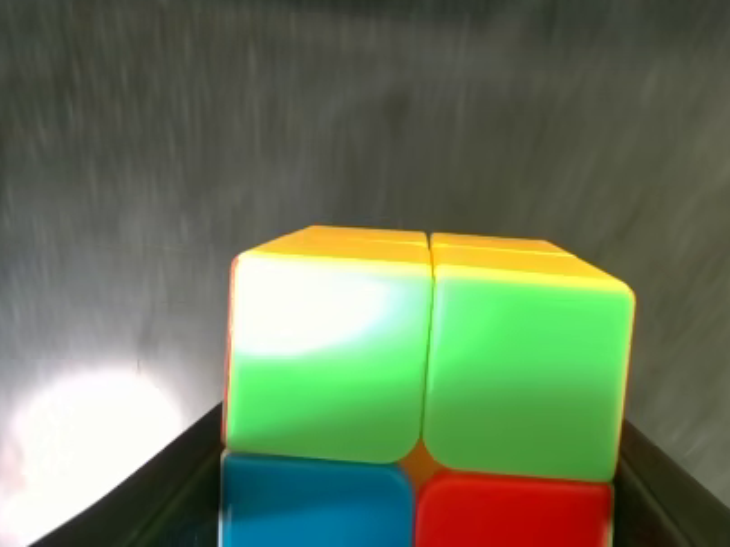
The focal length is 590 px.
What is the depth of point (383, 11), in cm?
23.2
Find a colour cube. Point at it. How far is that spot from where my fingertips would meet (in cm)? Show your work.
Where the fingertips would meet: at (418, 409), depth ≈ 9.9 cm
Colour cube: at (429, 349), depth ≈ 7.5 cm
Forward = object depth − fingertip depth = 7.5 − 9.9 = -2.4 cm
Right of the fingertips ≈ 0.1 cm
Down from the fingertips ≈ -1.5 cm
Distance = √(forward² + right² + down²) = √((-2.4)² + 0.1² + (-1.5)²) = 2.8 cm
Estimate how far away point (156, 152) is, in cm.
21.4
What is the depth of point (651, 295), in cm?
24.0
